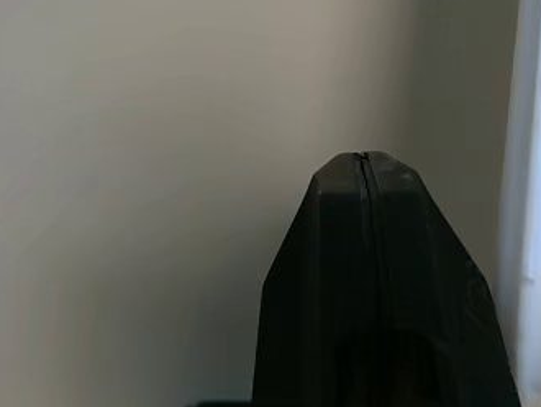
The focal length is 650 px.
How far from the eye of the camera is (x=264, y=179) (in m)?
0.181

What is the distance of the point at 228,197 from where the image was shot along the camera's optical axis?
0.181m

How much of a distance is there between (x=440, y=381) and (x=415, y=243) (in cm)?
2.1

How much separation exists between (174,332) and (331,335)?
0.347 feet

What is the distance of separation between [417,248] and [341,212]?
1.2 centimetres

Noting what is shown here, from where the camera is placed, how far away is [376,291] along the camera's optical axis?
78 mm

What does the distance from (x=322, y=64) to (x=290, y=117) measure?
0.019 metres

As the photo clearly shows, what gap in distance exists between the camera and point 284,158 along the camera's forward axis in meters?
0.182

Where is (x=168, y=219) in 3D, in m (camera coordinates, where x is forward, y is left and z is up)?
(0.182, 0.028, -0.004)

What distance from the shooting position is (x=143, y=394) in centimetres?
17.1

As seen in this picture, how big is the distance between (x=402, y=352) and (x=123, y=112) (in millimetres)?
140

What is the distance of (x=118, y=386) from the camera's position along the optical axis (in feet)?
0.564

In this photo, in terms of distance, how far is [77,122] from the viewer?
19.3 cm

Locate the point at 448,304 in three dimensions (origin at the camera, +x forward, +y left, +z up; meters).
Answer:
(0.076, -0.021, -0.012)

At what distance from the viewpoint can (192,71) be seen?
7.60 inches

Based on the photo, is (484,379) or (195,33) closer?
(484,379)

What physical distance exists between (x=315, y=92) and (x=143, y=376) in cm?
9.0

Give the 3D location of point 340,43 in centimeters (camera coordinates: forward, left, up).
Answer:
(19.0, -2.1, 4.8)

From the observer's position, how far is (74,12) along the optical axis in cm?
20.3
